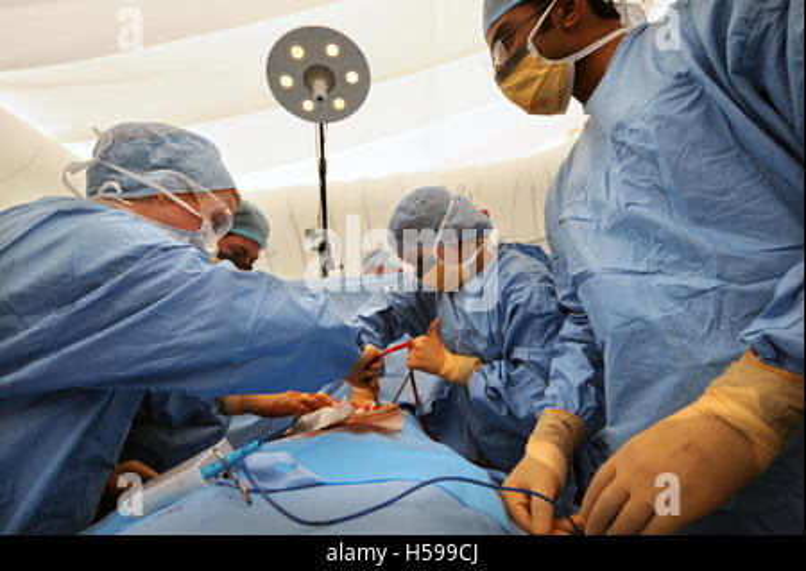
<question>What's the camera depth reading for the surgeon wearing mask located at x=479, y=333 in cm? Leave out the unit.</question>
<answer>111.6</answer>
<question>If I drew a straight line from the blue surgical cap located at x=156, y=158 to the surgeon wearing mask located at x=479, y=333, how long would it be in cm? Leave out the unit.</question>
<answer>76.7</answer>
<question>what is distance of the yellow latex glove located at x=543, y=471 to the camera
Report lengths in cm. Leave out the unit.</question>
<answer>70.6</answer>
